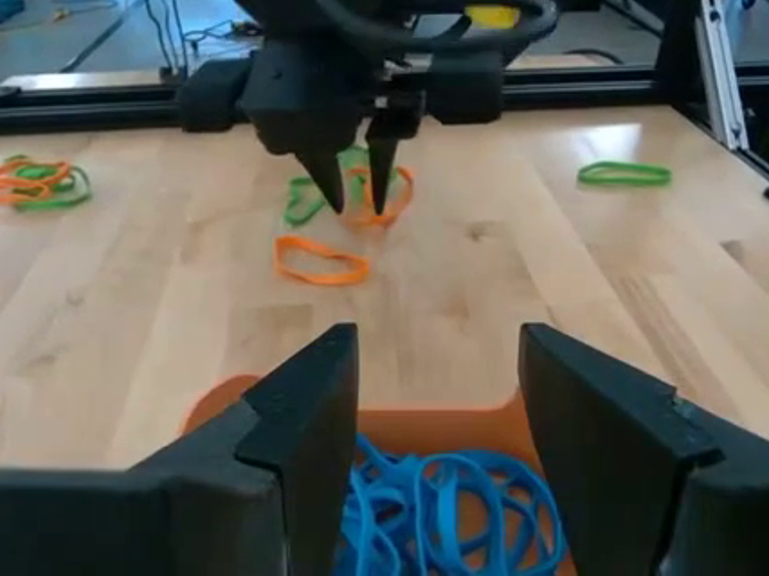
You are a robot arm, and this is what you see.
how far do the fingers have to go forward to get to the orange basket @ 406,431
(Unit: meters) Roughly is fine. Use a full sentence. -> Measured along the approach axis, the fingertips are short of the orange basket @ 406,431 by 0.11 m.
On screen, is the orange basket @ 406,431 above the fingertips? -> No.
